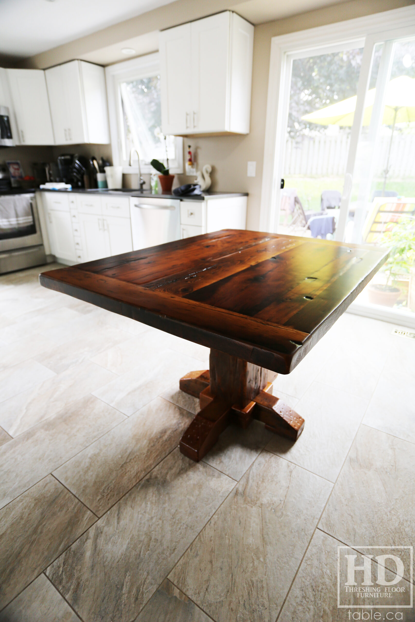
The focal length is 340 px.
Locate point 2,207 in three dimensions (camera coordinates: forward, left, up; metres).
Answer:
(3.60, 2.16, 1.09)

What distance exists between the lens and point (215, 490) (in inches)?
49.8

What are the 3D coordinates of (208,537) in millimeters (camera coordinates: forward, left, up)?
(1098, -5, -727)

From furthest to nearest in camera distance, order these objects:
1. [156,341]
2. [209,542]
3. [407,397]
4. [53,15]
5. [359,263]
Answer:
[53,15] > [156,341] > [407,397] > [359,263] > [209,542]

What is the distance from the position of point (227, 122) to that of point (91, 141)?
1.93 metres

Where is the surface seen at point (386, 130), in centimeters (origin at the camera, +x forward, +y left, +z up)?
(249, -131, 131)

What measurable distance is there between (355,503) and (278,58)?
3096 millimetres

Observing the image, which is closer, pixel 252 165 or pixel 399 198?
pixel 399 198

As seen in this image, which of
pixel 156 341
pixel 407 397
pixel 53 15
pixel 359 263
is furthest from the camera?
pixel 53 15

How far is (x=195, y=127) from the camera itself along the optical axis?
2.96 m

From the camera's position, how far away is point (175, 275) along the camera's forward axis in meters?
1.20

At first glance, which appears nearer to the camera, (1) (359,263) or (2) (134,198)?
(1) (359,263)

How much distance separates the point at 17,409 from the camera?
1698 millimetres

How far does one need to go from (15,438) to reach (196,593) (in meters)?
1.01

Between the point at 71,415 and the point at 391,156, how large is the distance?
2.74 metres

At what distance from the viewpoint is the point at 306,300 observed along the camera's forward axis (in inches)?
38.9

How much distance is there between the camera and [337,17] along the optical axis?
8.03ft

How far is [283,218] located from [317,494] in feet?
8.30

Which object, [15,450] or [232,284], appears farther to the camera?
[15,450]

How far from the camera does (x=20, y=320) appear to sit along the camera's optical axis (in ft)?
8.85

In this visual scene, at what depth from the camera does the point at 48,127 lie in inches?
165

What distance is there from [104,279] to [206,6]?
2665 millimetres

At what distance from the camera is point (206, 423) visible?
145 centimetres
